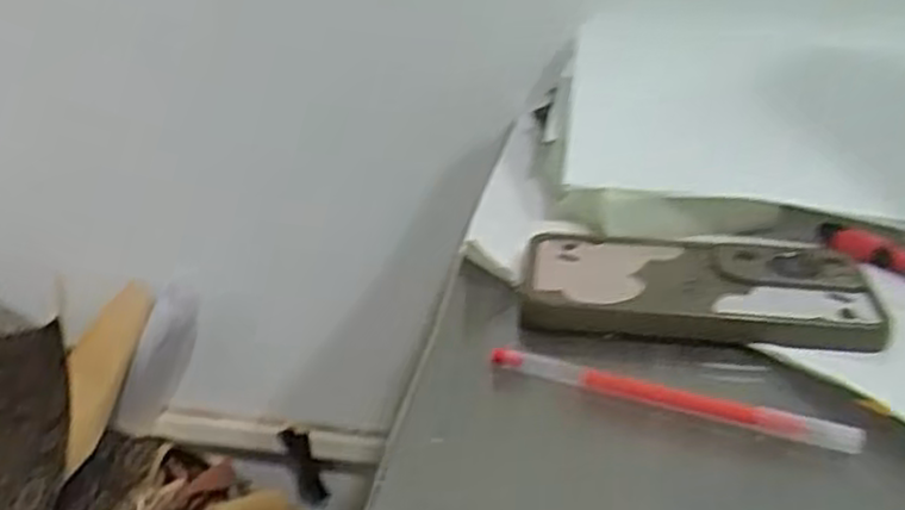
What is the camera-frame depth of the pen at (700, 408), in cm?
35.7
